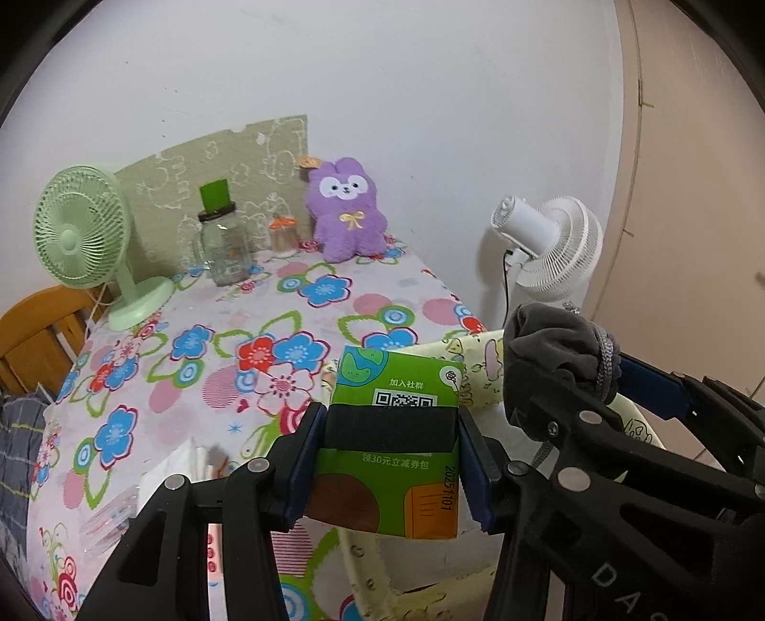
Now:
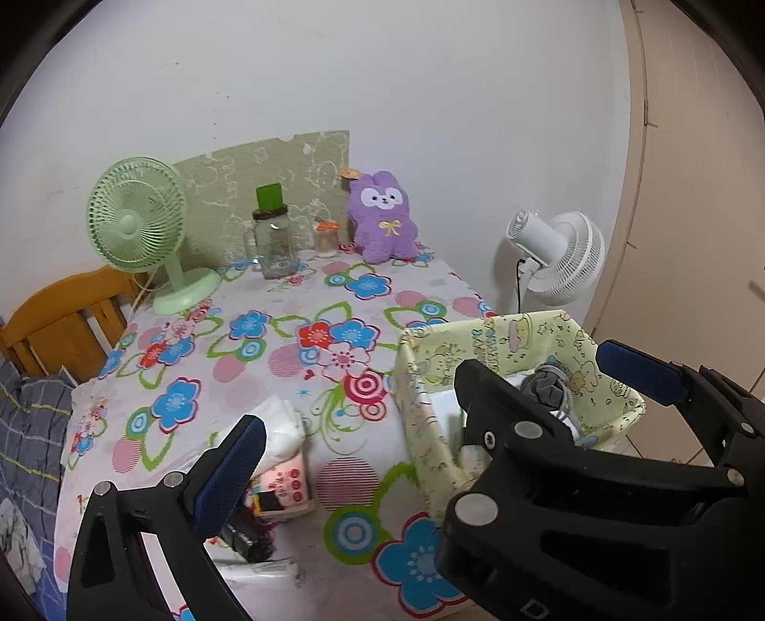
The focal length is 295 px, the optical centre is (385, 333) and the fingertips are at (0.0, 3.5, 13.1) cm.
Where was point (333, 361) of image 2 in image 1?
[272, 388]
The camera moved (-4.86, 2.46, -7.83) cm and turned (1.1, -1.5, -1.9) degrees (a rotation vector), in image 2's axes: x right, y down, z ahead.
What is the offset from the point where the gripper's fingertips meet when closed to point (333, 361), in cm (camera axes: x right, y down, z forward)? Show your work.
Same point in image 1: (272, 388)
Lens distortion: too large to triangulate
Depth ≈ 37.4 cm
Right of the camera = (x - centre x) · depth / focal length = (333 - 385) · 37.4 / 295 = -6.6 cm
Down from the camera = (y - centre y) · depth / focal length = (361 - 333) · 37.4 / 295 = 3.5 cm
Offset = (right, down, depth) - fingertips = (-6.6, 3.5, 37.4) - (0.0, 3.5, 13.1) = (-6.6, 0.0, 24.3) cm
Between the fingers? no
